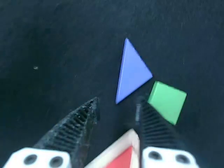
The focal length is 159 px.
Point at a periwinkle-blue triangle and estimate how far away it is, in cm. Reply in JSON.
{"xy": [133, 73], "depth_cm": 17.7}
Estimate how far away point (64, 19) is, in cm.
16.9
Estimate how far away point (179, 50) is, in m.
0.186
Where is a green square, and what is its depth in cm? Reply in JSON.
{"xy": [168, 101], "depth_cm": 17.7}
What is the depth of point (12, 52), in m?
0.163
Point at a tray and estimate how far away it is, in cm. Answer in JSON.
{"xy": [122, 143], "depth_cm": 17.5}
